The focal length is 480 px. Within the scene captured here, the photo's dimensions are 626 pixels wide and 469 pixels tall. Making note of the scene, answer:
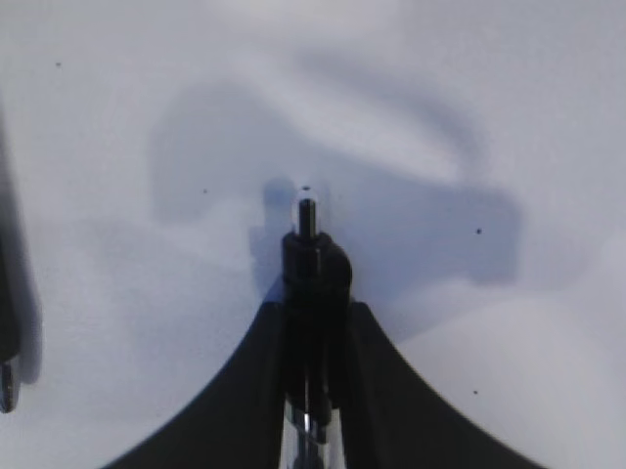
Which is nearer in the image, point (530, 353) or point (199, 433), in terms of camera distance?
point (199, 433)

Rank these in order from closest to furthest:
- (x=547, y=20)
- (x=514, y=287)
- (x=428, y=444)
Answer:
(x=428, y=444), (x=547, y=20), (x=514, y=287)

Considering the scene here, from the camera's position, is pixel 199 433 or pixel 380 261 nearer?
pixel 199 433

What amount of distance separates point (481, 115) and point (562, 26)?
0.075 ft

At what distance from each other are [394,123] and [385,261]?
3.3 cm

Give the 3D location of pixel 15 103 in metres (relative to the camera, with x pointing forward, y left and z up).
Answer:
(0.100, 0.062, 0.023)

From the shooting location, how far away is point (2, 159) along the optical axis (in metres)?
0.104

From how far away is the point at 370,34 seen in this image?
0.321 ft

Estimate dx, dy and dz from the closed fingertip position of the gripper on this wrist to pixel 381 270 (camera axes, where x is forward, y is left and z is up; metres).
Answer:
(-0.005, -0.017, 0.012)

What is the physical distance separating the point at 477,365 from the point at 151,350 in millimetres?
85

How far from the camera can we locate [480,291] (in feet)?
0.392

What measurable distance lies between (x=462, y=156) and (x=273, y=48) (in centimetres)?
4.7

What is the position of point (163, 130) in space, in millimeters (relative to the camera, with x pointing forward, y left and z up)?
(103, 32, 18)

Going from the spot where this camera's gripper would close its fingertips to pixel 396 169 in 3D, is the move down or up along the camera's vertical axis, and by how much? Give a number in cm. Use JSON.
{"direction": "up", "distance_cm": 3.6}

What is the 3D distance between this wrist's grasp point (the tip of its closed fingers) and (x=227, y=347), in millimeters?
23

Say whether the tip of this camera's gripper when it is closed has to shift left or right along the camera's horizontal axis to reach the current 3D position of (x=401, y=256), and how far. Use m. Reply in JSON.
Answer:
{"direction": "right", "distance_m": 0.022}

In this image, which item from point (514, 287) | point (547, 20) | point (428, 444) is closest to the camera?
point (428, 444)

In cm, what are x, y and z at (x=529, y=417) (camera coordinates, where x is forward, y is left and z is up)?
(13.4, -6.0, -5.6)

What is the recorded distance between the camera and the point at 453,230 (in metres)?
0.113

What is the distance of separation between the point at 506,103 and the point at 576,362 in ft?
0.240

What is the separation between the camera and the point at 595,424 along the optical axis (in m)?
0.136

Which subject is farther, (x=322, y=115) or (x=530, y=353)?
(x=530, y=353)

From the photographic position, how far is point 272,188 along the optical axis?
0.108 meters

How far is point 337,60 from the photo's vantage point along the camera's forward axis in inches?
3.90

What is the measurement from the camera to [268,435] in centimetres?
7.2

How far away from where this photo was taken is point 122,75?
0.099m

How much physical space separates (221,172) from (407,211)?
43 millimetres
